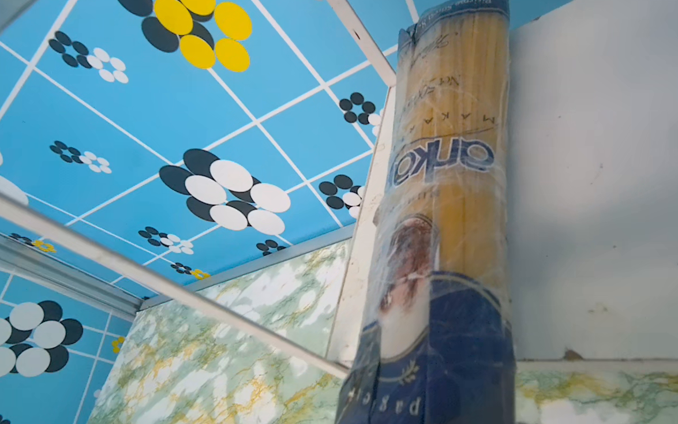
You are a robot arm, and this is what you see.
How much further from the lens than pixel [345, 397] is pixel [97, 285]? Approximately 28.3 in.
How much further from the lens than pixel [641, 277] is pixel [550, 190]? Approximately 1.6 in.
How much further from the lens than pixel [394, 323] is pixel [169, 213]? Approximately 19.5 in.
